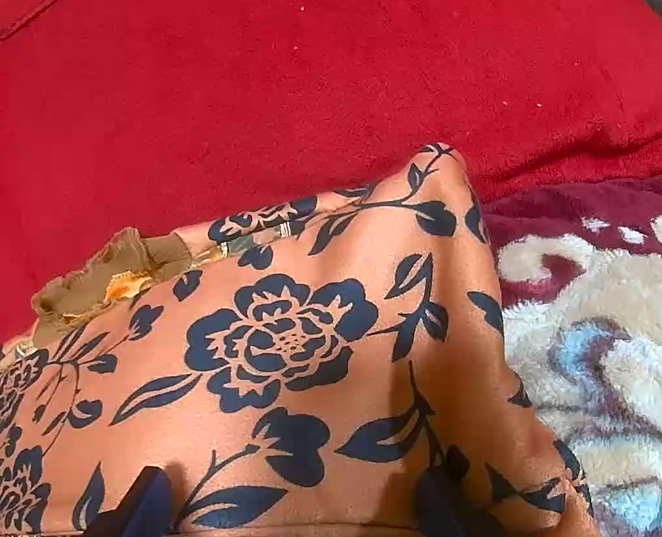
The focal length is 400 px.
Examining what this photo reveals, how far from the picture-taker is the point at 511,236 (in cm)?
21.9

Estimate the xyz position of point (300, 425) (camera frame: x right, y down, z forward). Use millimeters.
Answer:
(-10, 52, 127)

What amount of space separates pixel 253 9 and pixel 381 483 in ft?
0.813

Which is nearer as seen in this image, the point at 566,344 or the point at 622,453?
the point at 622,453

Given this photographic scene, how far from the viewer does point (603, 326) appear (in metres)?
0.159

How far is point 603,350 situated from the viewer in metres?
0.151

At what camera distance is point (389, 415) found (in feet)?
0.407

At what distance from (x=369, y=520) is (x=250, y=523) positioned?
3.8 cm

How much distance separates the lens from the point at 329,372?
140mm

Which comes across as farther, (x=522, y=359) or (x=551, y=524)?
(x=522, y=359)

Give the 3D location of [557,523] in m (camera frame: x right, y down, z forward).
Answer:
(0.065, 0.064, 0.081)

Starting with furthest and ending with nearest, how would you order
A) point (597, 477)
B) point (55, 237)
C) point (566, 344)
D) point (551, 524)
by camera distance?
point (55, 237)
point (566, 344)
point (597, 477)
point (551, 524)

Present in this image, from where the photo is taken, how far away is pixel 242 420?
0.434 feet

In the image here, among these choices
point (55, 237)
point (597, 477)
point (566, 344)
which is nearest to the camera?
point (597, 477)

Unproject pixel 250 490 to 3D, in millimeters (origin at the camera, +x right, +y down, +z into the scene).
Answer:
(-25, 70, 113)

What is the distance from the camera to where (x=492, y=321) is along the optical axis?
131mm

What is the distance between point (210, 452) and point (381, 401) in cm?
6.2

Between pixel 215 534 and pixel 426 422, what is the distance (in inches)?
3.07

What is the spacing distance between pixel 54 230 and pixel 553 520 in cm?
31.0

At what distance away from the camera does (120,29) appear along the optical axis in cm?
21.1

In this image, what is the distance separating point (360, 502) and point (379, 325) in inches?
2.55

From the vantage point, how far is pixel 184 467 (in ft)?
0.399

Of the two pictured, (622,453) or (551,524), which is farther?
(622,453)
